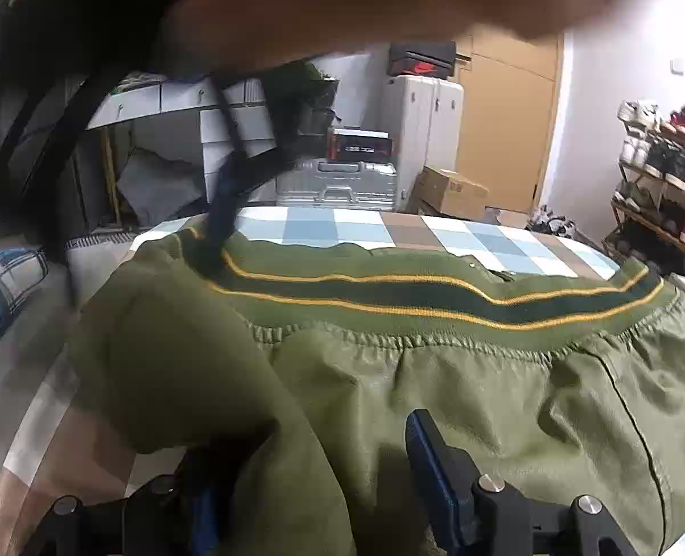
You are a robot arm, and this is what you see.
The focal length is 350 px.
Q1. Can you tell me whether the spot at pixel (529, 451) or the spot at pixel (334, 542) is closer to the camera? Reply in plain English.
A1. In the comparison between the spot at pixel (529, 451) and the spot at pixel (334, 542), the closer to the camera is the spot at pixel (334, 542).

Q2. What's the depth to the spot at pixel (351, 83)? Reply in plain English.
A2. The range from the camera to the spot at pixel (351, 83) is 157.7cm.

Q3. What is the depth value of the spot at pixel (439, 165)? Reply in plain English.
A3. Looking through the camera, the spot at pixel (439, 165) is about 143.3cm away.

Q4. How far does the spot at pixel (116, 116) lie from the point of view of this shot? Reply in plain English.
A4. In this image, the depth of the spot at pixel (116, 116) is roughly 113.3cm.

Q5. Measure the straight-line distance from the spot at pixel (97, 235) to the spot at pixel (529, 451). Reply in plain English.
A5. The Euclidean distance from the spot at pixel (97, 235) to the spot at pixel (529, 451) measures 177.3cm.

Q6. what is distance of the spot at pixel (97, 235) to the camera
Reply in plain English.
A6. From the lens, the spot at pixel (97, 235) is about 136.8cm away.

